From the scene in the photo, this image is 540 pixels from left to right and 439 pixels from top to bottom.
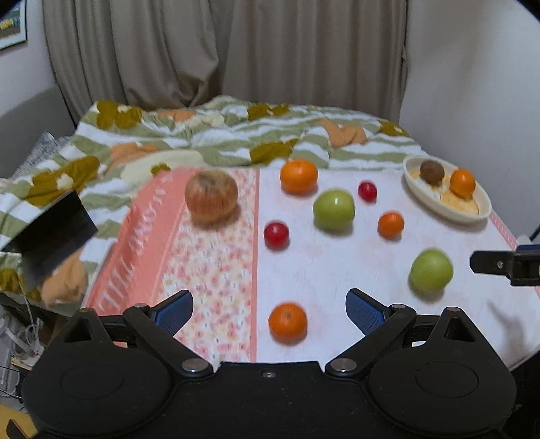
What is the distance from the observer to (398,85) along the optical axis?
1156 millimetres

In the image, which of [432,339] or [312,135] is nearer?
[432,339]

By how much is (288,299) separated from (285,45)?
1418 mm

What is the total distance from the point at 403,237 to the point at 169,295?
0.311 metres

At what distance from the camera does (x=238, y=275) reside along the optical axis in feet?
0.908

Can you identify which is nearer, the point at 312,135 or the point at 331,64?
the point at 312,135

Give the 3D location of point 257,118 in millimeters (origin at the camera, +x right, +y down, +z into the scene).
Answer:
(-60, -552, 1103)

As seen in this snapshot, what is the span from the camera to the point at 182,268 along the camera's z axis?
0.922 feet

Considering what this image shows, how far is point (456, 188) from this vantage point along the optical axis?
15.13 inches

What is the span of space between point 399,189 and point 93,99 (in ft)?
5.509

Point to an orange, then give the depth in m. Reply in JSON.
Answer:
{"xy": [288, 323], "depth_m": 0.211}

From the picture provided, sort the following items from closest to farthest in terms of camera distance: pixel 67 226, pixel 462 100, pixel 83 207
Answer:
pixel 67 226, pixel 83 207, pixel 462 100

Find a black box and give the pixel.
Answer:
(47, 230)

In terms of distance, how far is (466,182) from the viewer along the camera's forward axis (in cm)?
36.6

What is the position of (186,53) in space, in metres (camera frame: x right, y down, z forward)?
(-0.435, -0.942, 1.006)

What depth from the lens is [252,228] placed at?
33.1 centimetres

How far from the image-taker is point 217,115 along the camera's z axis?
1.063 m

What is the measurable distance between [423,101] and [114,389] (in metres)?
1.502

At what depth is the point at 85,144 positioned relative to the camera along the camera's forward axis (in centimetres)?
82.3
